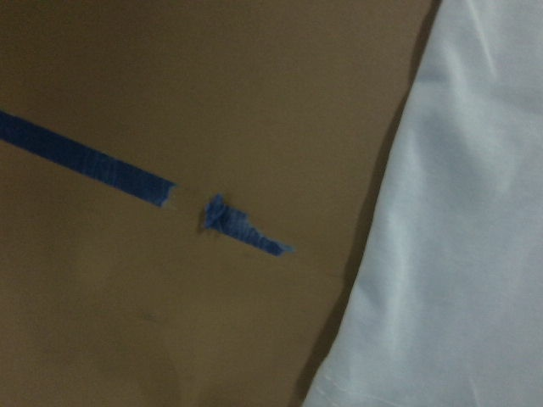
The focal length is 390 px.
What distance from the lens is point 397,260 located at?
0.148m

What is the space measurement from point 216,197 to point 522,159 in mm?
115

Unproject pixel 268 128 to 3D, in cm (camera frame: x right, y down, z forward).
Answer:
(-0.1, -2.9, 14.5)

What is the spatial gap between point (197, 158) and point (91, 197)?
4.2cm

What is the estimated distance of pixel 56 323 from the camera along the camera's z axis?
149 mm

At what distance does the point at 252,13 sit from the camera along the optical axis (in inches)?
5.64

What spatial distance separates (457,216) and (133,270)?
12.3 centimetres

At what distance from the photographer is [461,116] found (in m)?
0.147

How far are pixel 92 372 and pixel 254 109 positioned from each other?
117 millimetres

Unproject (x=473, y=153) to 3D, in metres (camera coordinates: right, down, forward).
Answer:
(0.075, -0.020, 0.147)

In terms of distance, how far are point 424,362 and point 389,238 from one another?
50 millimetres

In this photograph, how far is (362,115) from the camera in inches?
5.73

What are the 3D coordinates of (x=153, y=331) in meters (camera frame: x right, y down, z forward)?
(-0.045, 0.048, 0.149)

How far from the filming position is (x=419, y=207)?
147mm

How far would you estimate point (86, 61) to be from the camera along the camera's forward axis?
0.144 m

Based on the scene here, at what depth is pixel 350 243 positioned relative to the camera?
0.485 ft

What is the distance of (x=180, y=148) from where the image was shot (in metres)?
0.145

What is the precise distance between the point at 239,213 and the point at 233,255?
16mm
